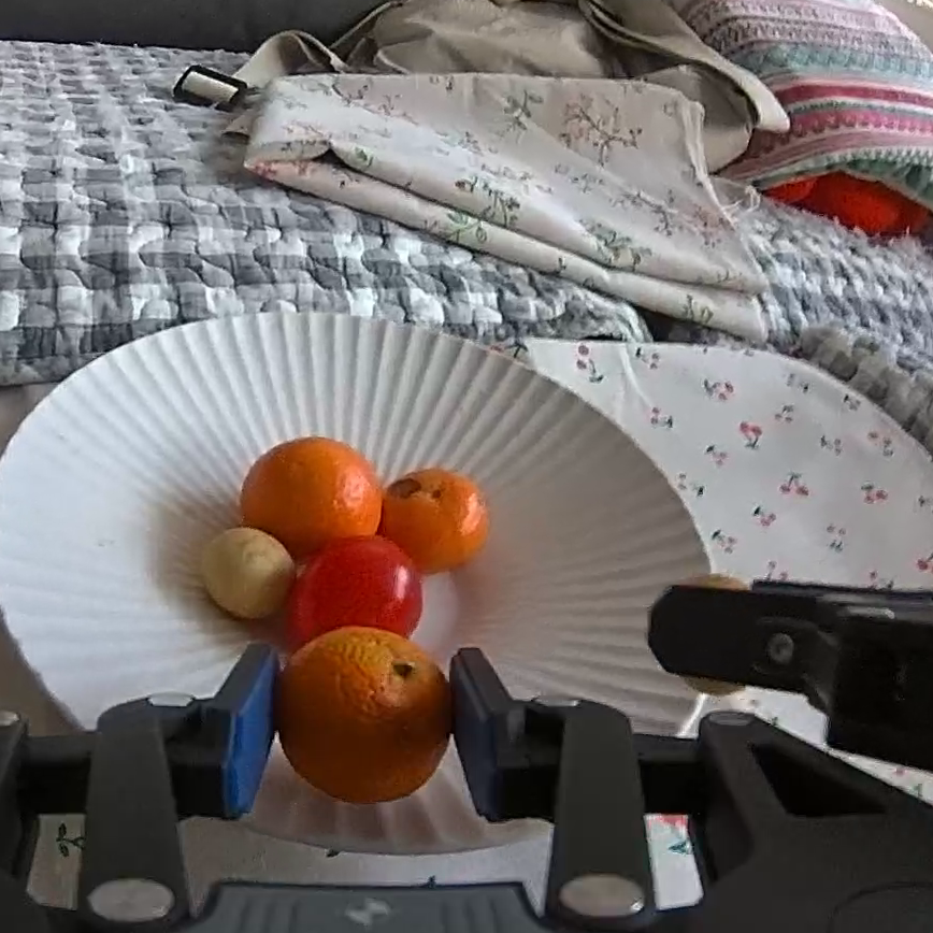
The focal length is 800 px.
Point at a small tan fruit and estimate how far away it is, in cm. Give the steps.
Position in the image: (247, 567)
Edge pixels: (201, 558), (290, 587)
Size in the image = sqrt((290 - 201)**2 + (587 - 558)**2) = 94 px
Real size ~ 2.6 cm
Depth = focal length * real size / size in the image = 800 * 2.6 / 94 = 22.1 cm
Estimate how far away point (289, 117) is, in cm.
40.8
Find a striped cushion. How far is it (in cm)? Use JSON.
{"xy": [869, 100], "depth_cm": 50.4}
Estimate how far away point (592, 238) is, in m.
0.40
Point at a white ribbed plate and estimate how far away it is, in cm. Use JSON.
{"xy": [110, 493], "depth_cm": 23.4}
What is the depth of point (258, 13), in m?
0.67
